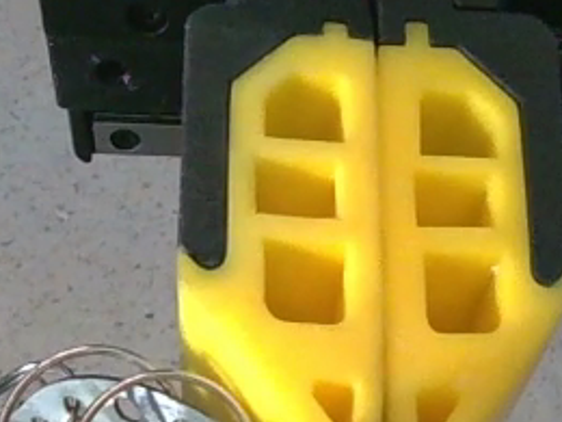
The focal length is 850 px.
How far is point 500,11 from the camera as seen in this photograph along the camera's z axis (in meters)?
0.121

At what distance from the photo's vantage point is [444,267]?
0.347 ft

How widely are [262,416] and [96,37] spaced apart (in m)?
0.071

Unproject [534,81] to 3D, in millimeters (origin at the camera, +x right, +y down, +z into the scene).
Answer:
(35, -18, 115)

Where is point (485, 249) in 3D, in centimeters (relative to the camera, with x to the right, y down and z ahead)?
(2.6, 0.5, 10.5)

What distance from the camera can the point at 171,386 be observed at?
11.2cm

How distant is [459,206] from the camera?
0.364ft

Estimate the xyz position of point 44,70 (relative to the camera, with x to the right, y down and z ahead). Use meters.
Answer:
(-0.134, -0.080, 0.487)

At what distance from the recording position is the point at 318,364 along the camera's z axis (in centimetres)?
9.8

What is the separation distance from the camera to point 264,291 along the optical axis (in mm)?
106

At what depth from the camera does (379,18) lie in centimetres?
11.8

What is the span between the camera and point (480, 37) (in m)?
0.117

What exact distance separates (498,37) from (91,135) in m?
0.085

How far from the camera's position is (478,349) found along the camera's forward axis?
0.331 feet

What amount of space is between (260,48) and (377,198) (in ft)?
0.086

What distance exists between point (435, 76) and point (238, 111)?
2.7cm
